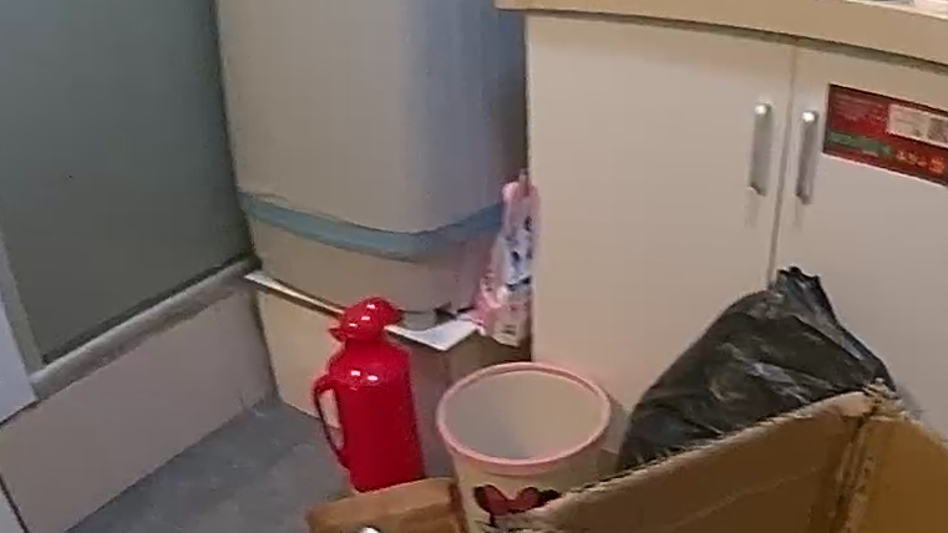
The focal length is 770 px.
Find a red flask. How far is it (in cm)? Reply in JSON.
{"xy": [368, 400], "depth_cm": 103.2}
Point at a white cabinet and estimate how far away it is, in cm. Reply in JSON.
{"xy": [810, 176], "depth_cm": 80.0}
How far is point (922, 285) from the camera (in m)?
0.784
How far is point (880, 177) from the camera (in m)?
0.756
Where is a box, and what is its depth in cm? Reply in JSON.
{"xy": [710, 512], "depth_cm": 39.5}
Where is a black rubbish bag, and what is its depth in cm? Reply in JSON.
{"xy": [748, 363], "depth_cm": 83.2}
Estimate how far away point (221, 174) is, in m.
1.220
